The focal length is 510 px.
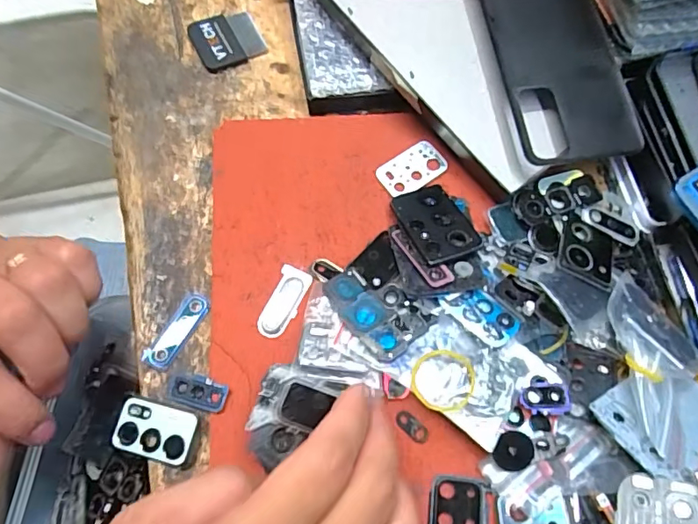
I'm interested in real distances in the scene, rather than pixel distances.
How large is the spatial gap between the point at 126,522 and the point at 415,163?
0.710 ft

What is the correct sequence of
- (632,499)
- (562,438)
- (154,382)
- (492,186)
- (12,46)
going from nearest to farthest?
1. (632,499)
2. (562,438)
3. (154,382)
4. (492,186)
5. (12,46)

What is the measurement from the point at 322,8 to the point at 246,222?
0.137m

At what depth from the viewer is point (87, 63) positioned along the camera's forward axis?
111.5 cm

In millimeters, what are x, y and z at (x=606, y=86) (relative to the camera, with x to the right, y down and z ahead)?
(145, -98, 281)

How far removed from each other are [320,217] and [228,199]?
0.052 m

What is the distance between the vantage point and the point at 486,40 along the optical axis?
11.75 inches

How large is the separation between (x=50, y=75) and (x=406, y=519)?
1.253m

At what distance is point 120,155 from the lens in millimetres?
298

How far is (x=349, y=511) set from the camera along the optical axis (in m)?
0.182

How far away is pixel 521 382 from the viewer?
9.22 inches

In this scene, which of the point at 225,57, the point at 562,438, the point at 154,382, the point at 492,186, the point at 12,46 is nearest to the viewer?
the point at 562,438

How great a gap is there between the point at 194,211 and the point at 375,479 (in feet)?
0.568

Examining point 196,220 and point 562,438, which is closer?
point 562,438

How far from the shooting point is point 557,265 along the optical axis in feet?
0.829

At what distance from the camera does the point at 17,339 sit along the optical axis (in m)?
0.215

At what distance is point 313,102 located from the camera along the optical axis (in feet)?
0.978

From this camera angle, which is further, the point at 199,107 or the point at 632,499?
the point at 199,107

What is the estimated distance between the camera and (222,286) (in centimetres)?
26.8

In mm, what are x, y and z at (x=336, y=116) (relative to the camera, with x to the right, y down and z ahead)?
(-7, -86, 306)

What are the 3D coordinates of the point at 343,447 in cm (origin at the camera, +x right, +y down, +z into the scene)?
(-0.2, 6.8, 19.0)

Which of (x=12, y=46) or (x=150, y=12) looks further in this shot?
(x=12, y=46)

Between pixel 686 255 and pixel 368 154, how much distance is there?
0.185 m
